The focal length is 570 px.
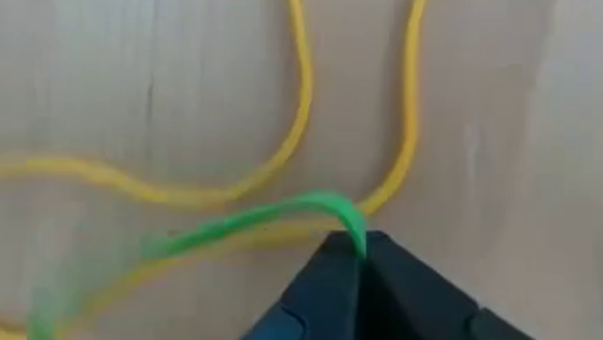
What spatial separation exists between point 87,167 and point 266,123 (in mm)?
35

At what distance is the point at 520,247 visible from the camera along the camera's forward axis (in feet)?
0.367

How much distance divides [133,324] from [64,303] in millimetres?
14

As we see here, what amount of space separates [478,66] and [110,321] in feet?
0.285

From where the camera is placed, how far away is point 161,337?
0.116 meters

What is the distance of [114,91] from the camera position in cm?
10.5

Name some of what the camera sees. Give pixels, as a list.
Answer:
- yellow rubber band (306, 100)
- green rubber band (228, 227)

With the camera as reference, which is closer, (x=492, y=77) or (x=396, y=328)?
(x=396, y=328)

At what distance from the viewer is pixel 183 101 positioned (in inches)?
4.15

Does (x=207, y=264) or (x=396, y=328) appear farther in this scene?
(x=207, y=264)

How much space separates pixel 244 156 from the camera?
10.8cm

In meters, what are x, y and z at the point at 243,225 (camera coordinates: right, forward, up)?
(-0.011, 0.111, -0.011)

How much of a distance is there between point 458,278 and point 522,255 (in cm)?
1.3

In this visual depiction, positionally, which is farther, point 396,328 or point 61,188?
point 61,188

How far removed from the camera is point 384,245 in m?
0.099

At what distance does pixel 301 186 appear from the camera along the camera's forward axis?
0.109 meters

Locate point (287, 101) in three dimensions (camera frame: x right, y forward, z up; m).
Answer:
(-0.003, 0.106, 0.013)

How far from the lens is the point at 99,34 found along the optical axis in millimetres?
103
